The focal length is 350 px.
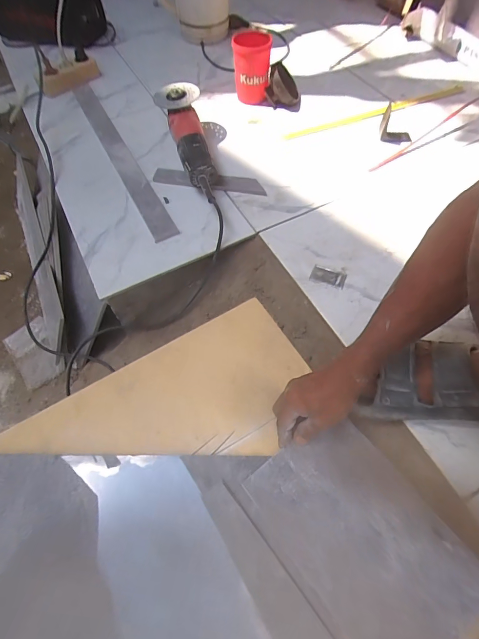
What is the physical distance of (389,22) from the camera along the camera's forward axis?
1071mm

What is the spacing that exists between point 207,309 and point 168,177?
30.0 cm

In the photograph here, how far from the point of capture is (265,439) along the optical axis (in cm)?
47.8

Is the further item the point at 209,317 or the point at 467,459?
the point at 209,317

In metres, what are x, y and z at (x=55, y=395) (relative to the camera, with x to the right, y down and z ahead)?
(-0.407, 0.169, 0.774)

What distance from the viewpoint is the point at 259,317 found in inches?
22.44

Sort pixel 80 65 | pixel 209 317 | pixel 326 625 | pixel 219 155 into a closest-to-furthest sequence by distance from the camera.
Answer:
pixel 326 625, pixel 209 317, pixel 219 155, pixel 80 65

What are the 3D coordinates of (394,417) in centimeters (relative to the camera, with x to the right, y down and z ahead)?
(20.4, 12.9, 45.9)

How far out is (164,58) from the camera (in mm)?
976

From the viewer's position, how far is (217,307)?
0.649m

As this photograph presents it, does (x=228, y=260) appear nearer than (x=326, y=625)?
No

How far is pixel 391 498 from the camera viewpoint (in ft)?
1.361

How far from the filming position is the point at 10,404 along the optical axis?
0.762 meters

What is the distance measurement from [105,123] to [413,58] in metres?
0.859

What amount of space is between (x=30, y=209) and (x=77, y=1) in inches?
23.79

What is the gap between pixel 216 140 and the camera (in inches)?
31.24

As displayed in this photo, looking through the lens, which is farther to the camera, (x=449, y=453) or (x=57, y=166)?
(x=57, y=166)

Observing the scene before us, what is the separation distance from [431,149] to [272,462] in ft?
2.488

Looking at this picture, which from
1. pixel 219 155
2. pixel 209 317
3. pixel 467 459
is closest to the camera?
pixel 467 459

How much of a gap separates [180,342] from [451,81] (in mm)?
1006

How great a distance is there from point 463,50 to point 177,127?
0.820 metres

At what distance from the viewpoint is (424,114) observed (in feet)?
2.899

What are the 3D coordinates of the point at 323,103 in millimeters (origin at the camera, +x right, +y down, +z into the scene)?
(209, -538, 870)
